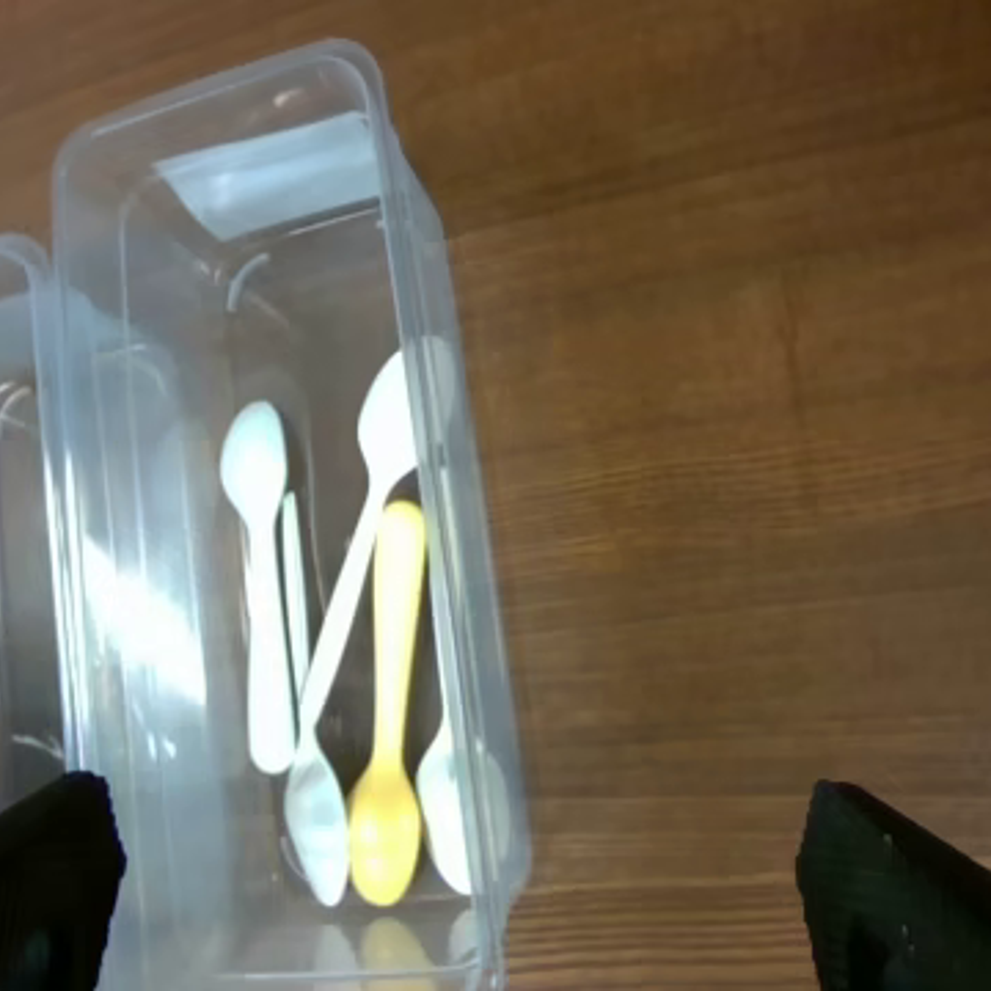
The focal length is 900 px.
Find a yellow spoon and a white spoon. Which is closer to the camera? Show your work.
Yellow spoon: pixel (384, 799), depth ≈ 35.0 cm
White spoon: pixel (254, 452), depth ≈ 39.0 cm
Compare the depths: 35.0 < 39.0
Closer to the camera: yellow spoon
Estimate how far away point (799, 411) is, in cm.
33.9
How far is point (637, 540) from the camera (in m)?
0.349
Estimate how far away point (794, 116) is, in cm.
35.5
